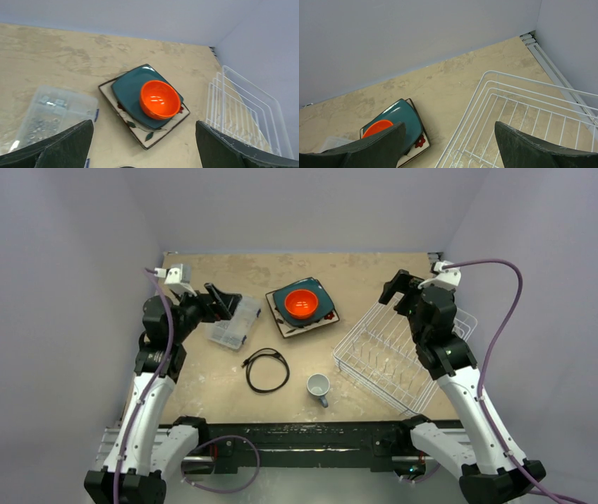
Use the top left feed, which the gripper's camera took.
Query: so is the orange bowl near (159, 98) left of the tool tip or what
(1) Yes (2) No
Result: (2) No
Query: Depth estimate for the orange bowl near (159, 98), please.
(1) 67.9 cm (2) 34.4 cm (3) 48.3 cm
Result: (3) 48.3 cm
